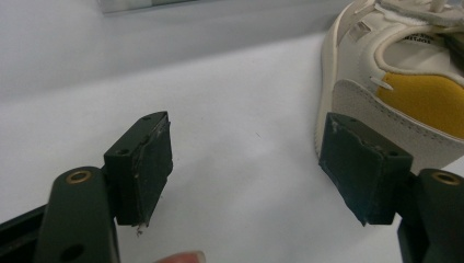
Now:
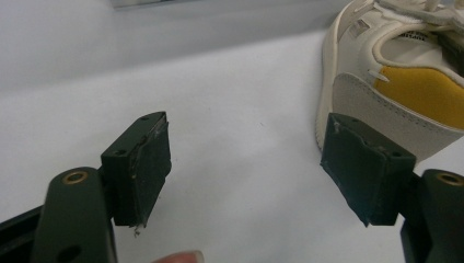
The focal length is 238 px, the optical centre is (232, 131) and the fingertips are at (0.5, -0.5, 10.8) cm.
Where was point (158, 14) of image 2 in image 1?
[149, 20]
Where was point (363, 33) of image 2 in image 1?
[364, 36]
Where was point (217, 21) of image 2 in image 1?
[211, 25]
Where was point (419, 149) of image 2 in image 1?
[427, 162]
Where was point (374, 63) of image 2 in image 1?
[376, 70]
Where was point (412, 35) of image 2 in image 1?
[416, 38]
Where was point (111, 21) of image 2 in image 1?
[100, 27]
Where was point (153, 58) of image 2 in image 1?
[144, 65]
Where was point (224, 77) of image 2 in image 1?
[219, 83]
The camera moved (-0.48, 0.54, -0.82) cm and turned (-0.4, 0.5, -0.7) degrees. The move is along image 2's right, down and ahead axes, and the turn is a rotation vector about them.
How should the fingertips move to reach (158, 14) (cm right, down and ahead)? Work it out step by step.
In image 1: (149, 20)
Lens distortion: small
Corrected for the turn = (149, 20) rotated by (0.4, -0.5, 0.7) degrees = (148, 17)
Parallax in x = 148 - 158 = -10 px
Pixels from centre = 148 - 232 = -84 px
Depth = (focal length * move right - pixels from centre * move ahead) / parallax = (238 * (-0.48) - (-84) * (-0.82)) / (-10) = (-114.24 - 68.88) / (-10) = -183.12 / (-10) = 18.3 cm
Right of the camera = (x - centre x) * depth / focal length = (158 - 232) * 18.3 / 238 = -5.7 cm
Down from the camera = (y - centre y) * depth / focal length = (14 - 131) * 18.3 / 238 = -9.0 cm
From the fingertips = (right, down, depth) - fingertips = (-5.7, -9.0, 18.3) - (0.5, -0.5, 10.8) = (-6.2, -8.5, 7.5) cm
Would closing now pinch that exact spot? no
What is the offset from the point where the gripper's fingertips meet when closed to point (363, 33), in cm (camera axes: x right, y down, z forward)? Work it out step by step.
In image 1: (364, 36)
Lens distortion: small
Corrected for the turn = (364, 36) rotated by (0.4, -0.5, 0.7) degrees = (363, 36)
Parallax in y = 36 - 33 = 3 px, too small to triangulate
Depth by eye: about 13.5 cm
Right of the camera = (x - centre x) * depth / focal length = (363 - 232) * 13.5 / 238 = 7.4 cm
Down from the camera = (y - centre y) * depth / focal length = (33 - 131) * 13.5 / 238 = -5.6 cm
From the fingertips = (right, down, depth) - fingertips = (7.4, -5.6, 13.5) - (0.5, -0.5, 10.8) = (6.9, -5.1, 2.7) cm
Would closing now pinch that exact spot? no
